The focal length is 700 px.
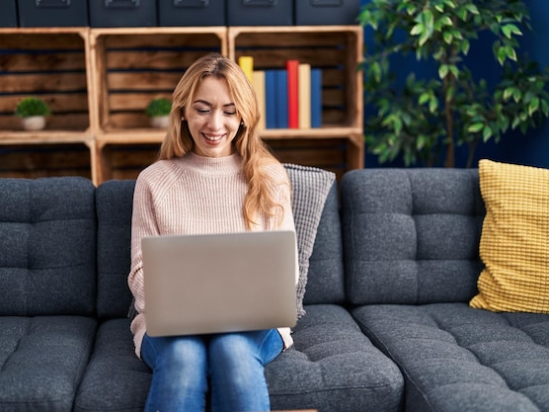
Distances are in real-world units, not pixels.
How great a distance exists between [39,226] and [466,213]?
3.99 ft

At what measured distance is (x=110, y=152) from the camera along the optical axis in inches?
128

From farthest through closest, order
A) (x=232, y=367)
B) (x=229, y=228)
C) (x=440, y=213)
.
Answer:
(x=440, y=213) > (x=229, y=228) > (x=232, y=367)

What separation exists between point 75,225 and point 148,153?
1456mm

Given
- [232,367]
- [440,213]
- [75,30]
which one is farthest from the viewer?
[75,30]

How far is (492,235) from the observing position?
1.94 meters

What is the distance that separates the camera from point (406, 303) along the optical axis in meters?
1.99

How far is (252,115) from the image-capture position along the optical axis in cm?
178

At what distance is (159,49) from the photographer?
3203mm

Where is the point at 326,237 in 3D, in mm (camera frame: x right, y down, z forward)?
(147, 90, 1978)

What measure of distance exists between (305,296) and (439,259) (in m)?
0.40

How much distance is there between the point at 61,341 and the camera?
170 cm

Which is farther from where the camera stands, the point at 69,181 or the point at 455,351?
the point at 69,181

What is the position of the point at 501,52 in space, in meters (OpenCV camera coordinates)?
(0.85, -0.58, 2.63)

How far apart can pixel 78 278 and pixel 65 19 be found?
132 cm

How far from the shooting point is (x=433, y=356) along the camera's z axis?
1580mm

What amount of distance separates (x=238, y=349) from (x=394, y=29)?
200 cm

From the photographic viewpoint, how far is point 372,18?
8.86 feet

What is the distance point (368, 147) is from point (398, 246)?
108 cm

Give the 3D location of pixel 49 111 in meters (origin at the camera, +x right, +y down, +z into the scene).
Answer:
(-1.00, -0.42, 3.07)

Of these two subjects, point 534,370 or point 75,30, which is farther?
point 75,30

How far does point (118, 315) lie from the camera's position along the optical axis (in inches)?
75.6

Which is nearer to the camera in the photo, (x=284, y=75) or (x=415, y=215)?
(x=415, y=215)
